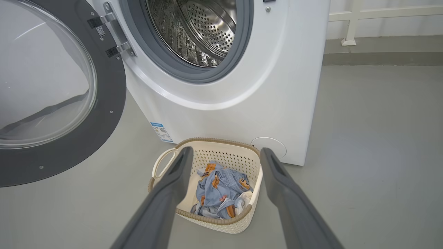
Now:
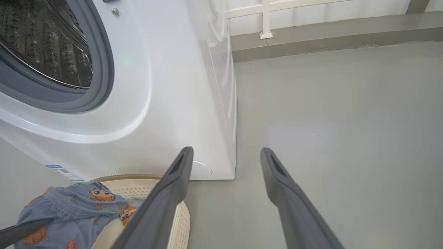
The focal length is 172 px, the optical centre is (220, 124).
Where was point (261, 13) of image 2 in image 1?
[347, 20]
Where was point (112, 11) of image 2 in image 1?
[266, 8]
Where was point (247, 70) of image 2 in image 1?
[322, 74]
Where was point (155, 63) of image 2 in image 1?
[283, 51]
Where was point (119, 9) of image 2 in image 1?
[271, 8]
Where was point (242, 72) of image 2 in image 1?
hidden
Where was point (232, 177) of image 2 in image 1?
[302, 163]
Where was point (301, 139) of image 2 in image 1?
[377, 146]
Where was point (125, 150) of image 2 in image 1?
[221, 120]
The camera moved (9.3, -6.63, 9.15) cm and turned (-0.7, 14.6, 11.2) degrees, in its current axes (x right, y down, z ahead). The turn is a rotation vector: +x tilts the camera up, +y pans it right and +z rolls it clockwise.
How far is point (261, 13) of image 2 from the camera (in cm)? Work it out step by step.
In image 1: (347, 20)
Lens distortion: too large to triangulate
Depth ≈ 91.4 cm
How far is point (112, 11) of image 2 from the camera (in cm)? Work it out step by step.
In image 1: (266, 8)
Lens distortion: too large to triangulate
Depth ≈ 20.0 cm
